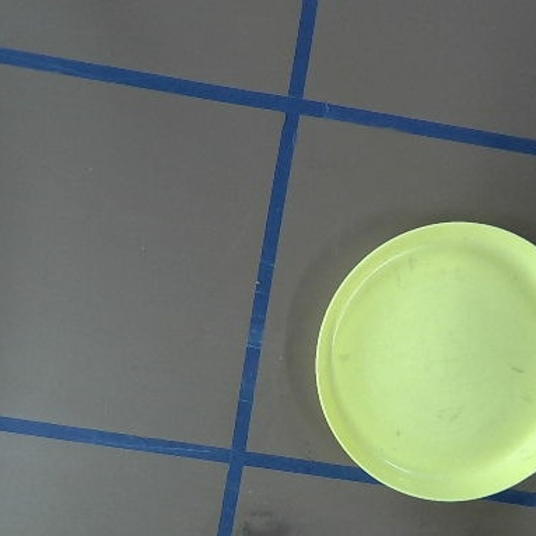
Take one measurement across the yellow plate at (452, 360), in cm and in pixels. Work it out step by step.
Physical size ≈ 18.6 cm
Opposite edges: (454, 223), (454, 501)
Size in the image = 501 - 223 = 278 px
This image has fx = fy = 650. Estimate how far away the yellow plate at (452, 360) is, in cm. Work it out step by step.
Distance = focal length · physical size / size in the image = 650 · 18.6 / 278 = 43.5 cm
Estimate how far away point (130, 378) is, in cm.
43.3
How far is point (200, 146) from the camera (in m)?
0.422
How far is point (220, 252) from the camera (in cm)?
42.9
